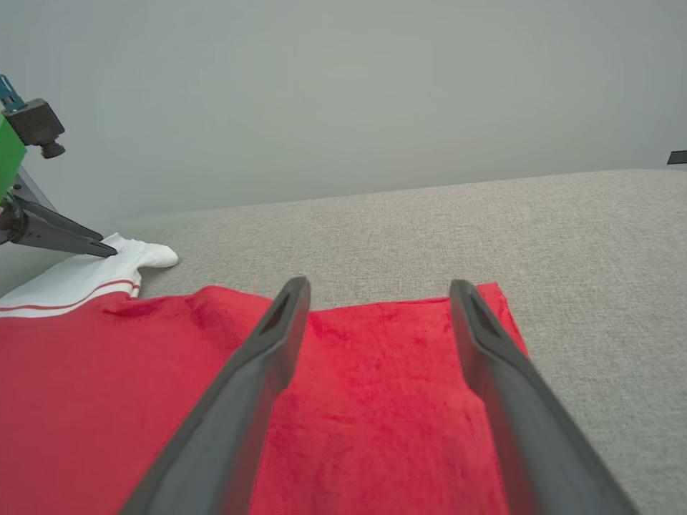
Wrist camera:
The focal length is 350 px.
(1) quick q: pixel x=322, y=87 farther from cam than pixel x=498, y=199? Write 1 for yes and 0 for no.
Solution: 1
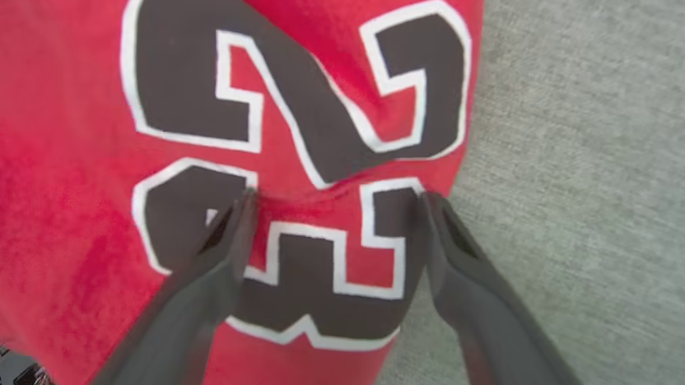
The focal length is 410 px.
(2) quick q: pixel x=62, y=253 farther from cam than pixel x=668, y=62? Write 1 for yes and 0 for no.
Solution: 1
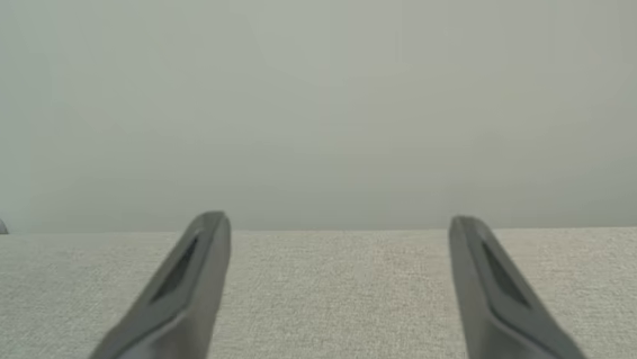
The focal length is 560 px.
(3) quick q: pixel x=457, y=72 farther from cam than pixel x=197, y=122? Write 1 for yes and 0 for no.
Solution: 0
